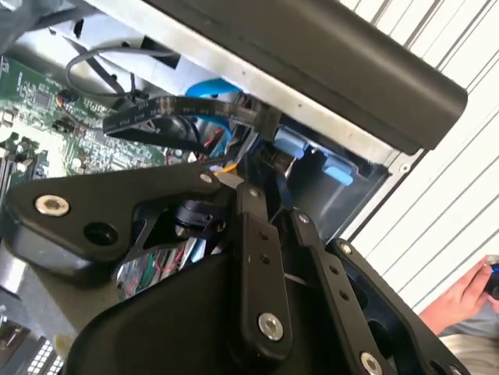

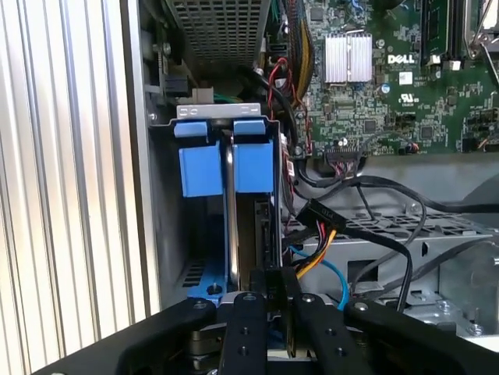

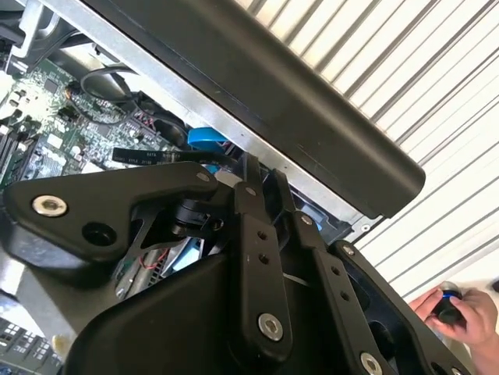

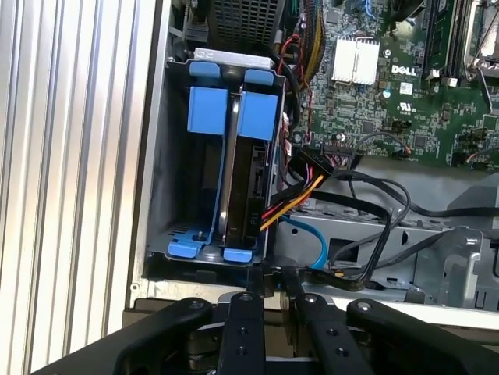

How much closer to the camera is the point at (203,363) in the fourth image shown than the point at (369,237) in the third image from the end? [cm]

7.8cm

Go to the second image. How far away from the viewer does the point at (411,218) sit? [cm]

30.0cm

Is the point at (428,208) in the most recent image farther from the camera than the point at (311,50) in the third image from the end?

Yep

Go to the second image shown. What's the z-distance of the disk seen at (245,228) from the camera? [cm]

17.6cm

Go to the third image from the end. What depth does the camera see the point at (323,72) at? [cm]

29.4cm

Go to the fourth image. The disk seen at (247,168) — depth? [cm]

18.5cm

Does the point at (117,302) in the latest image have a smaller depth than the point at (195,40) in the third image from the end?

Nope

